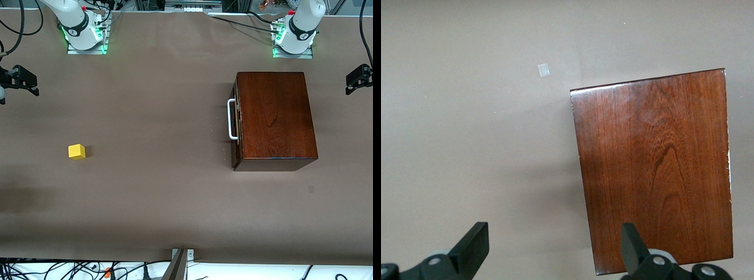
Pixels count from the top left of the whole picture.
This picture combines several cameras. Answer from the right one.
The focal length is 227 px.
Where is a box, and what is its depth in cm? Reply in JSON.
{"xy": [655, 169], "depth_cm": 38.7}
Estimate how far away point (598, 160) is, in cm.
38.4
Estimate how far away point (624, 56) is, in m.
0.559
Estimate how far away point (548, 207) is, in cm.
61.6
